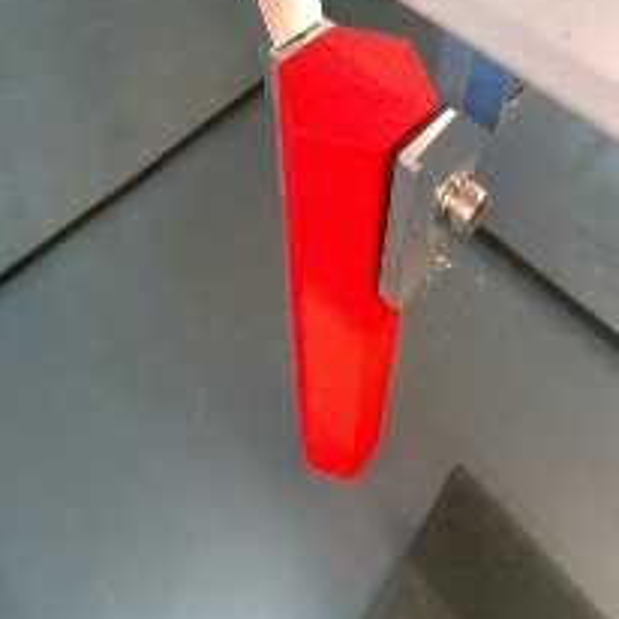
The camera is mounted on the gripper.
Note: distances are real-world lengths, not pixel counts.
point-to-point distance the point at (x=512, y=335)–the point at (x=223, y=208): 0.188 m
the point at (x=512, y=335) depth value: 0.261 m
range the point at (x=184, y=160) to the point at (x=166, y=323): 0.107 m
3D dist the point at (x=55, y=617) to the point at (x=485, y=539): 0.183 m
